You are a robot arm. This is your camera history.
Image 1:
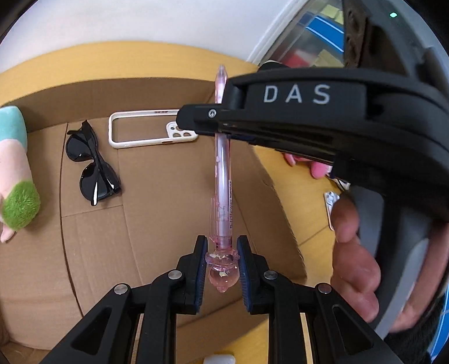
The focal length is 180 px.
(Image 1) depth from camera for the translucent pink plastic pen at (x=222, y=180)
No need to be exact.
About 11 cm.
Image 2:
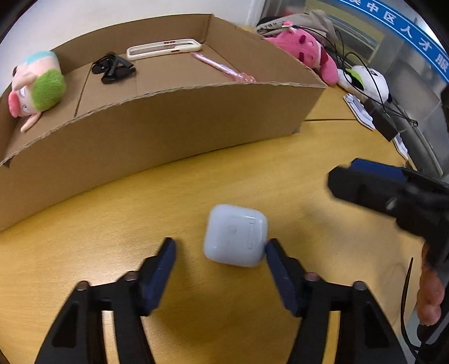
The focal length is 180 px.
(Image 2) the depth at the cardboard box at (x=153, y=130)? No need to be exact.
About 11 cm.
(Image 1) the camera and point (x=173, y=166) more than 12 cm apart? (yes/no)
Yes.
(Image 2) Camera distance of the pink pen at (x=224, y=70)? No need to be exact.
About 24 cm.
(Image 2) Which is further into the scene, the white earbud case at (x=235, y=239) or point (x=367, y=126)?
Point (x=367, y=126).
